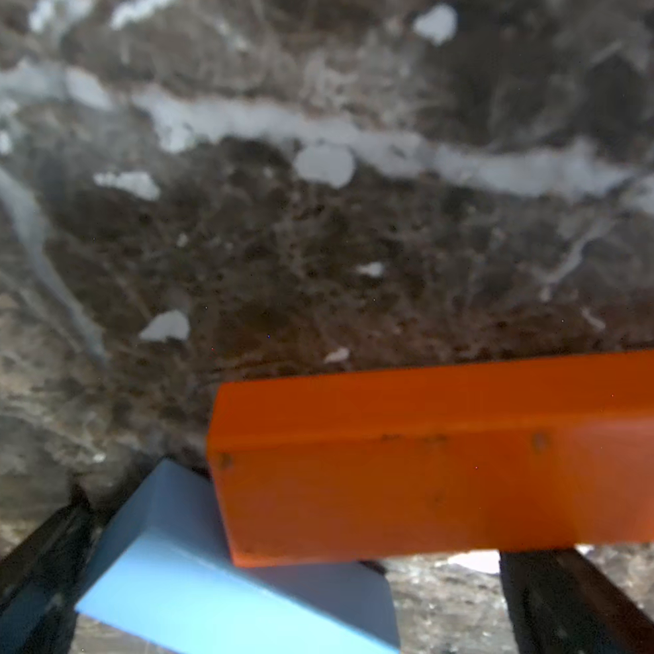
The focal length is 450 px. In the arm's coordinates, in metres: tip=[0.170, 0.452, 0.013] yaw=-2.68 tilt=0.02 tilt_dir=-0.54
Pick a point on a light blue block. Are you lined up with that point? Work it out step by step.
Light blue block: pixel (167, 588)
Spot straight below the gripper: (294, 521)
Gap right in the picture ≈ -0.023 m
Gap up in the picture ≈ 0.003 m
Picture right, in the arm's axes = (cos(yaw), sin(yaw)) = (cos(-2.68), sin(-2.68)) = (-0.895, -0.445)
Picture up, in the arm's axes = (-sin(yaw), cos(yaw)) = (0.445, -0.895)
Move = gap right × picture right + gap up × picture up = -0.023 × (-0.895, -0.445) + 0.003 × (0.445, -0.895) = (0.022, 0.008) m
Target = tip + move = (0.170, 0.452) + (0.022, 0.008) = (0.192, 0.460) m
Distance to move = √(0.022² + 0.008²) = 0.023 m
Lined up (within 0.02 m)? 0.023 ≥ 0.02, so no
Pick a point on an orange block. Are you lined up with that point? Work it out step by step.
Orange block: pixel (631, 447)
Spot straight below the gripper: (294, 521)
Gap right in the picture ≈ 0.049 m
Gap up in the picture ≈ 0.036 m
Picture right, in the arm's axes = (cos(yaw), sin(yaw)) = (cos(-2.68), sin(-2.68)) = (-0.895, -0.445)
Picture up, in the arm's axes = (-sin(yaw), cos(yaw)) = (0.445, -0.895)
Move = gap right × picture right + gap up × picture up = 0.049 × (-0.895, -0.445) + 0.036 × (0.445, -0.895) = (-0.028, -0.054) m
Target = tip + move = (0.170, 0.452) + (-0.028, -0.054) = (0.142, 0.398) m
Distance to move = √((-0.028)² + (-0.054)²) = 0.061 m
Lined up (within 0.02 m)? 0.061 ≥ 0.02, so no
